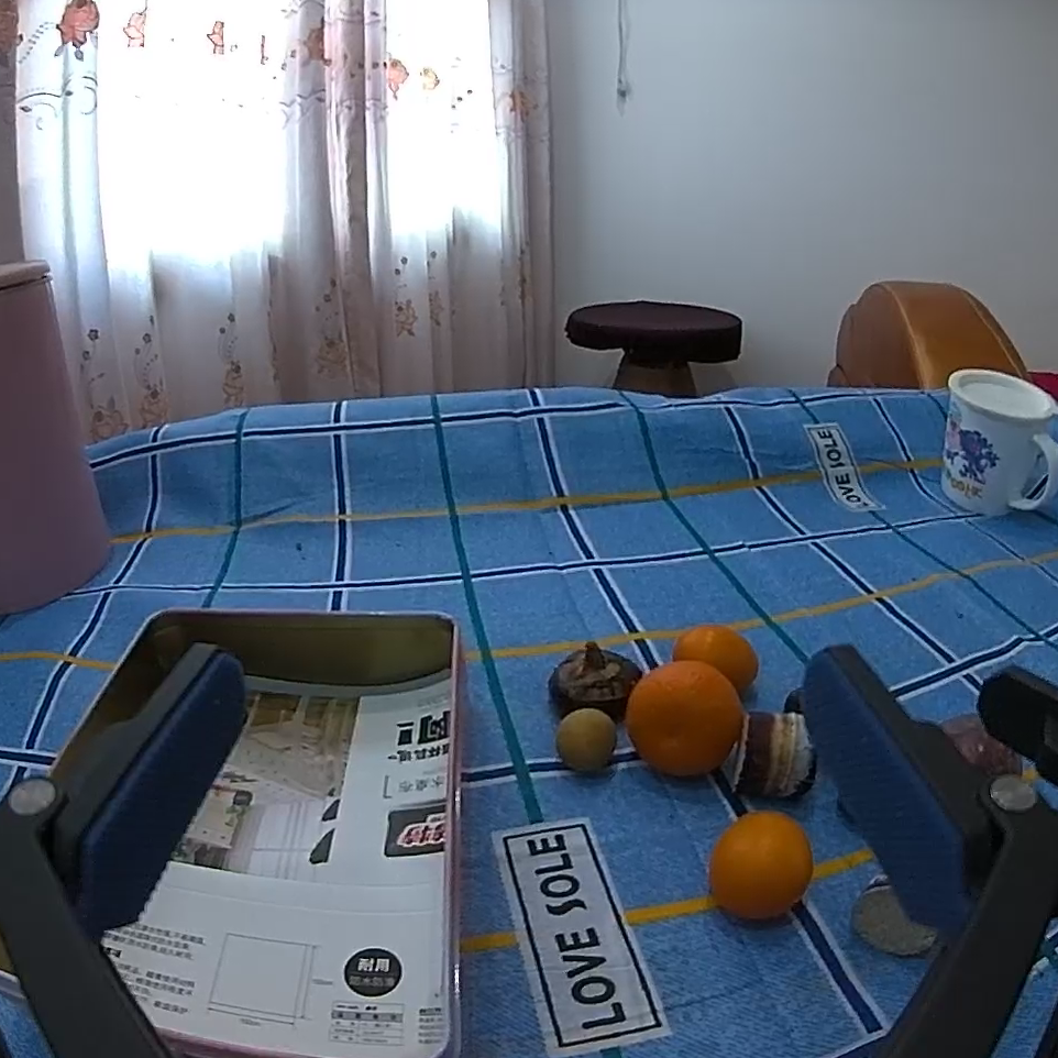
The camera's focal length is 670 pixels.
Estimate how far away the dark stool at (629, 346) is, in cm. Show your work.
True size ≈ 57.5 cm
Opposite edges: (568, 341), (738, 356)
Apparent size = sqrt((738 - 568)^2 + (356 - 341)^2) = 171 px
Depth = focal length * true size / apparent size = 670 * 57.5 / 171 = 225.3 cm
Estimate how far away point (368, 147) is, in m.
1.50
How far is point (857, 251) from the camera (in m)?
2.23
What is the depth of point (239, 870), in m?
0.20
